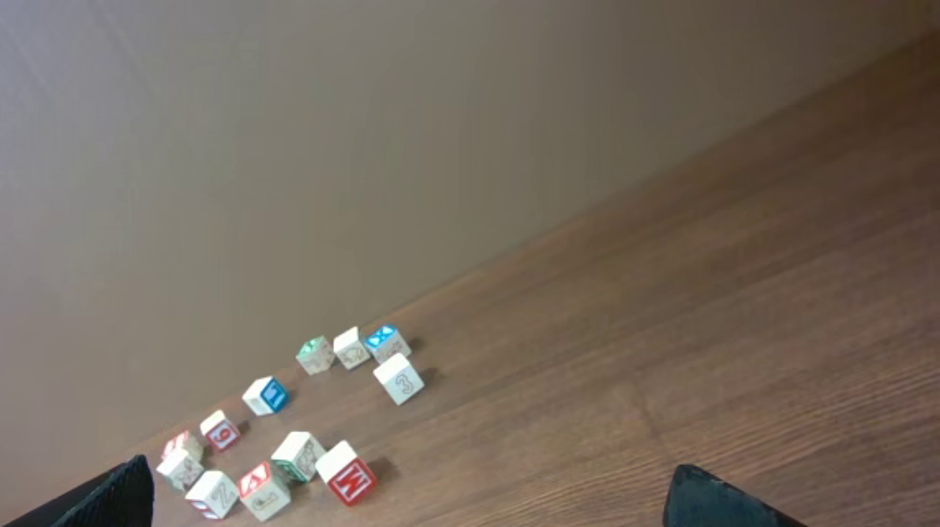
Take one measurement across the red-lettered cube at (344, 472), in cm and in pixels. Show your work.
Actual span ≈ 4.2 cm
Edges: (327, 451), (364, 496)
Span in the image = sqrt((364 - 327)^2 + (496 - 451)^2) = 58 px
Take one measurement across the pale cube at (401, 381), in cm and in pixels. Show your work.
Actual span ≈ 3.6 cm
Edges: (386, 362), (411, 394)
Span in the image = sqrt((411 - 386)^2 + (394 - 362)^2) = 41 px
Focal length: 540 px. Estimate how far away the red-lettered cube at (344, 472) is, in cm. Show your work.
Distance from the camera = focal length * actual span / span in the image = 540 * 4.2 / 58 = 39.1 cm
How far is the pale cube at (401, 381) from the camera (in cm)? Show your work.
Distance from the camera = focal length * actual span / span in the image = 540 * 3.6 / 41 = 47.4 cm
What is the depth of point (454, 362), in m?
0.474
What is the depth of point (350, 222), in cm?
60.3
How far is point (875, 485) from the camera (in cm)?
22.4
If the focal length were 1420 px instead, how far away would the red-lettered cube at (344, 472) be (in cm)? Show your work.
Distance from the camera = focal length * actual span / span in the image = 1420 * 4.2 / 58 = 102.8 cm
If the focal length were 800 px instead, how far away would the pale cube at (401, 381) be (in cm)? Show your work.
Distance from the camera = focal length * actual span / span in the image = 800 * 3.6 / 41 = 70.2 cm
